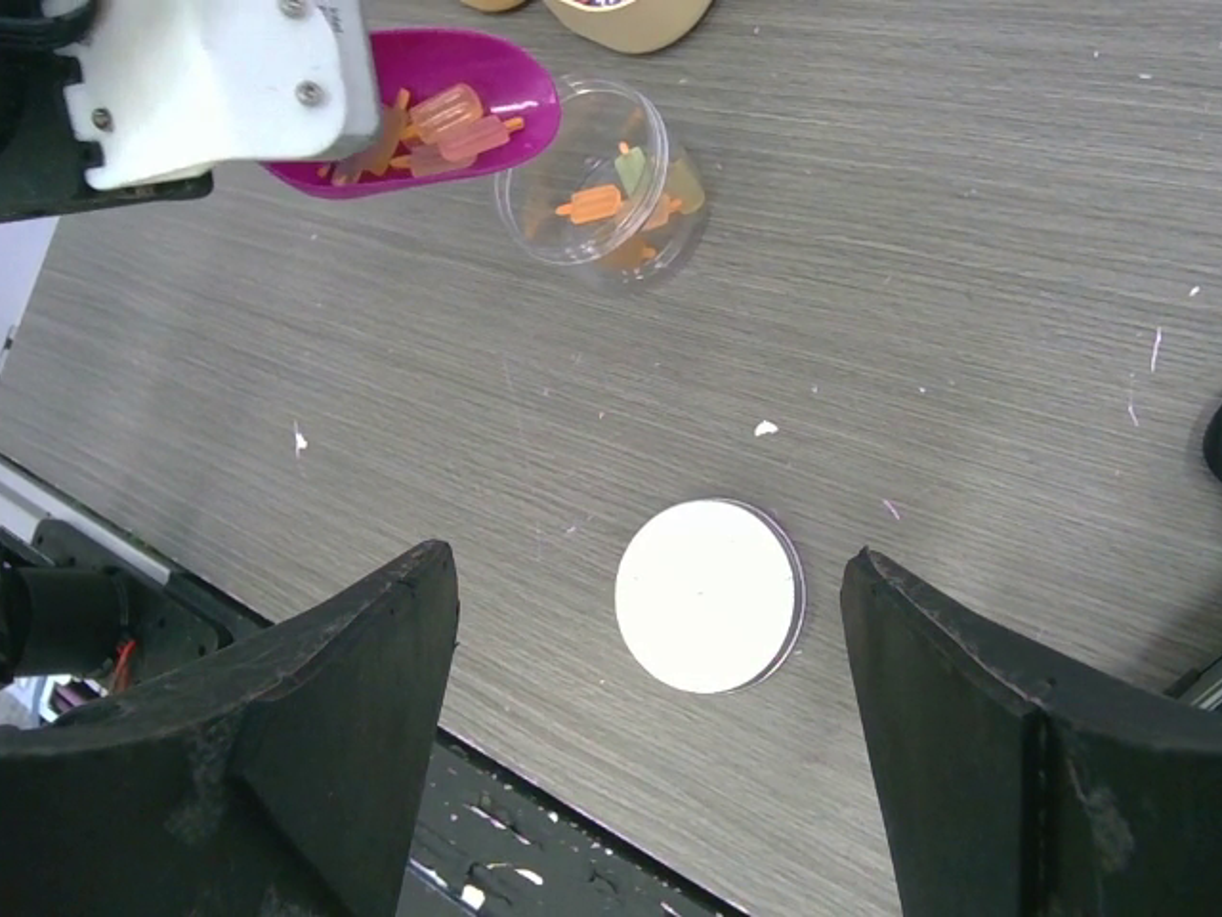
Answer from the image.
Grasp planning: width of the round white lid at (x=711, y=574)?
Approximately 8.3 cm.
